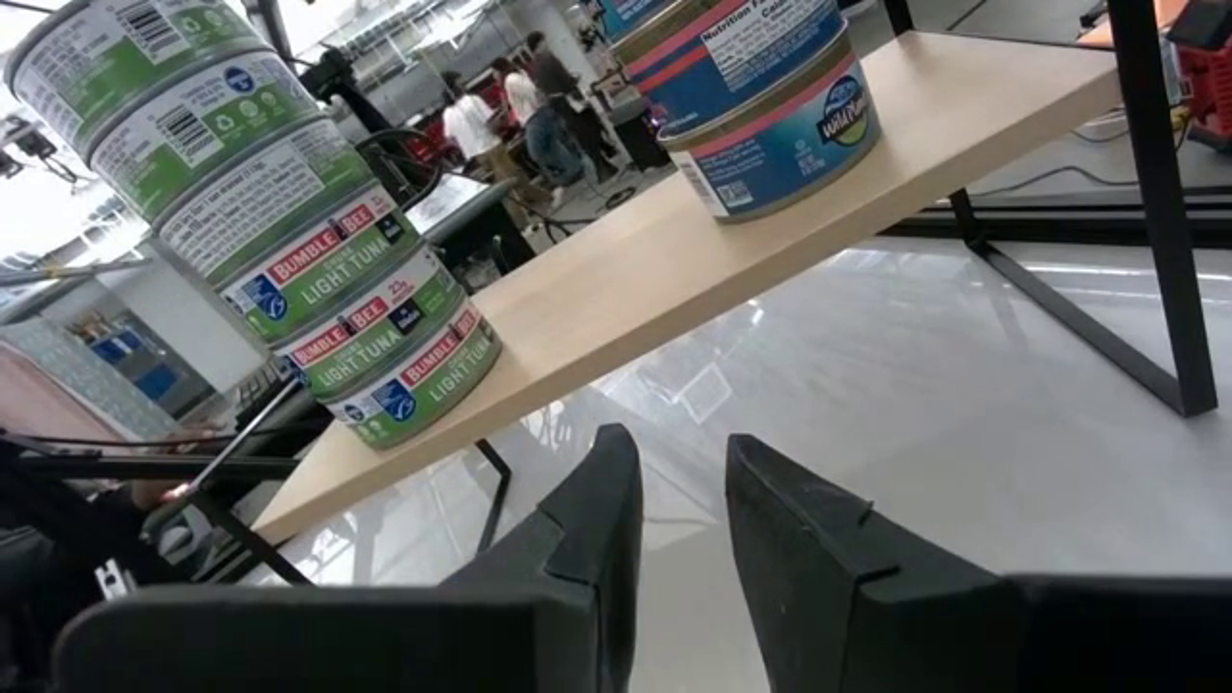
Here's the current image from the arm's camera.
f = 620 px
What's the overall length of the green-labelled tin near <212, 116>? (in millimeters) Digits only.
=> 78
